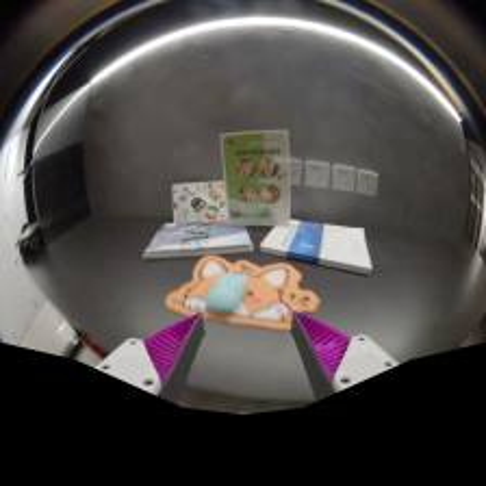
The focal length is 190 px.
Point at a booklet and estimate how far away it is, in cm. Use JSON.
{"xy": [254, 163], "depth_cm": 55.1}
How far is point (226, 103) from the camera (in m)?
0.534
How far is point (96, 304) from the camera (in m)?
0.300
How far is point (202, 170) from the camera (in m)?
0.662
